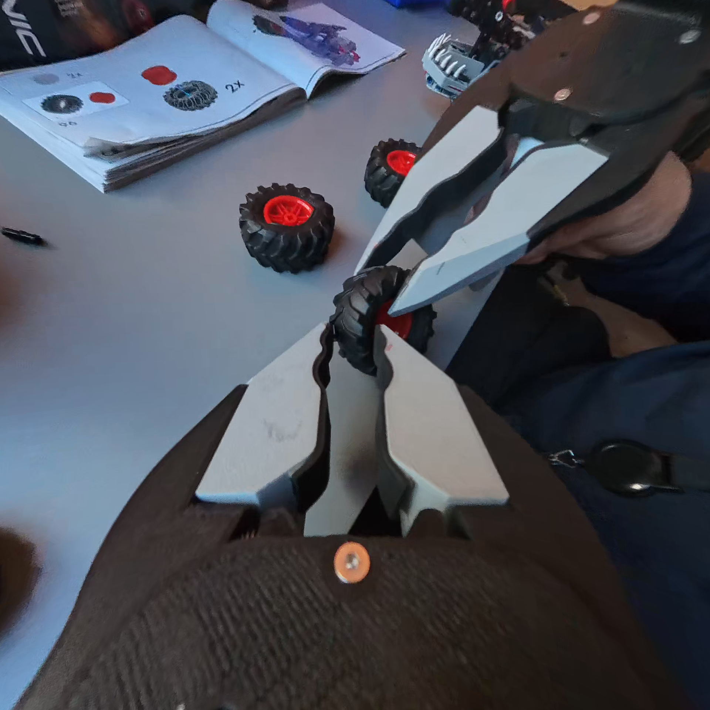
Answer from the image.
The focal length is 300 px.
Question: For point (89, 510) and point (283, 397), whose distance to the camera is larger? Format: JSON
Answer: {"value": "point (89, 510)"}

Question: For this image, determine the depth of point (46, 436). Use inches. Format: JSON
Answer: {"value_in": 5}

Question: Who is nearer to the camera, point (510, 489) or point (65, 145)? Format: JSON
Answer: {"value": "point (510, 489)"}

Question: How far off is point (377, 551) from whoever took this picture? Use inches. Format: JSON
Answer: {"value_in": 2}

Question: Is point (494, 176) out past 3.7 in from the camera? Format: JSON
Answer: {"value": true}

